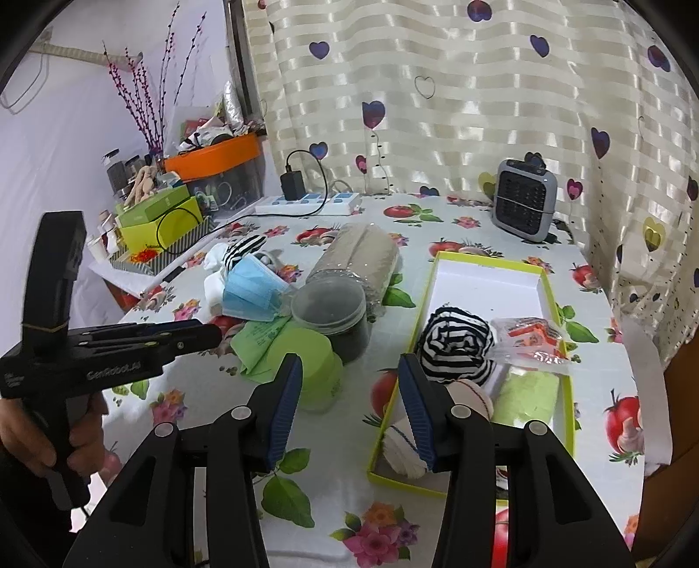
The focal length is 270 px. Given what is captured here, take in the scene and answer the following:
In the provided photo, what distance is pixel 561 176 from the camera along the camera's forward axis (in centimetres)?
40.4

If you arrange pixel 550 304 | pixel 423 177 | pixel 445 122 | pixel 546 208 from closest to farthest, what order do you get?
pixel 550 304, pixel 546 208, pixel 445 122, pixel 423 177

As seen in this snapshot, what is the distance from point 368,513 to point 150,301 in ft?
1.591

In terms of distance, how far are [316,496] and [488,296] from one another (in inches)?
11.14

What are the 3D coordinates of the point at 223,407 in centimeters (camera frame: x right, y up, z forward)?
(-12.4, -11.4, 23.0)

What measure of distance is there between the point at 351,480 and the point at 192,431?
149 millimetres

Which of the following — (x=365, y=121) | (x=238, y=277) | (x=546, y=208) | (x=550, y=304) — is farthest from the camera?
(x=365, y=121)

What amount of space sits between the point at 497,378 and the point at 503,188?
0.348 metres

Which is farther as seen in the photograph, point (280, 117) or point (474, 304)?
point (280, 117)

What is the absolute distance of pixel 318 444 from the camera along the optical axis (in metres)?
0.196

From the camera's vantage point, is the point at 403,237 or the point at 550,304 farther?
the point at 403,237

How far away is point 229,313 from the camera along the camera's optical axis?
323mm

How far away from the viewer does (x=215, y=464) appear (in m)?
0.053

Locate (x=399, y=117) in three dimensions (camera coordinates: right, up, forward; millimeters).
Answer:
(108, 368, 469)

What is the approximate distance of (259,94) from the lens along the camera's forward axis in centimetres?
53.8

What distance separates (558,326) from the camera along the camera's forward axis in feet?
0.687

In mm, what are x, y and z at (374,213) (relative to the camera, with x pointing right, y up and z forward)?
(55, 167, 544)

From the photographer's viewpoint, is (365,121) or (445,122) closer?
(445,122)

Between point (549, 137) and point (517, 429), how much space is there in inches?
23.22

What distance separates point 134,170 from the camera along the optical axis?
79.1 centimetres

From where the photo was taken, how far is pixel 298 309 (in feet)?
0.799

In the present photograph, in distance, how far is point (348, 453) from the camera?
18.7 centimetres

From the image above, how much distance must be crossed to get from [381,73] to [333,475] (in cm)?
63.9
